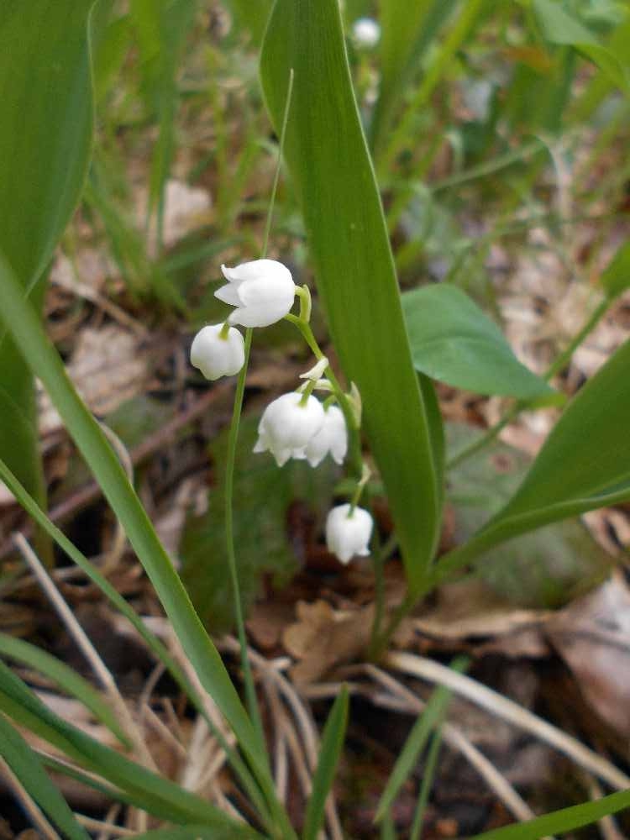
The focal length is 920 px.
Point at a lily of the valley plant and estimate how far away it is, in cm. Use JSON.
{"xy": [291, 408], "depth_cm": 14.9}
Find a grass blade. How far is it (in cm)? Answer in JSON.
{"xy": [413, 747], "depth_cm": 18.3}
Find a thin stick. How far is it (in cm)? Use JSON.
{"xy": [86, 648], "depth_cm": 17.9}
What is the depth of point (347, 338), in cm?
15.7
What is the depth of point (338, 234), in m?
0.15
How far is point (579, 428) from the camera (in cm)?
15.9
